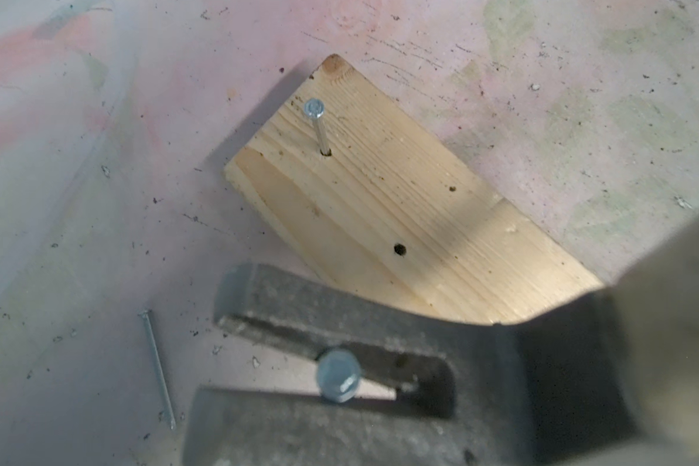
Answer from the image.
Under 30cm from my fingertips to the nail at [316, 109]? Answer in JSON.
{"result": true}
